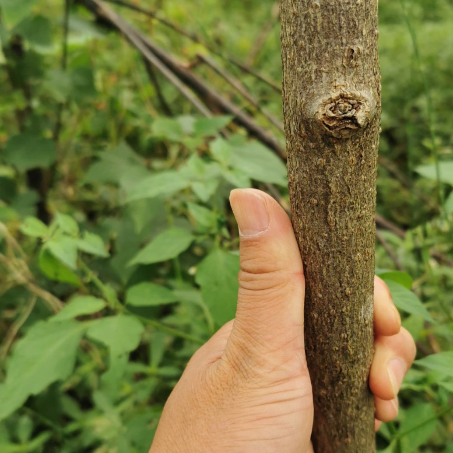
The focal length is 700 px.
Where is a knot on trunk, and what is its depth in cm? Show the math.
Location: (342, 111)
Edges: (310, 116), (374, 107)
Apparent span = √((374 - 310)² + (116 - 107)²) = 65 px
Actual span ≈ 2.6 cm
Distance = focal length × actual span / apparent span = 700 × 2.6 / 65 = 28.0 cm
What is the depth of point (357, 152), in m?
0.296
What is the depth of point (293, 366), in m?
0.347
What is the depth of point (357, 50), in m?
0.279
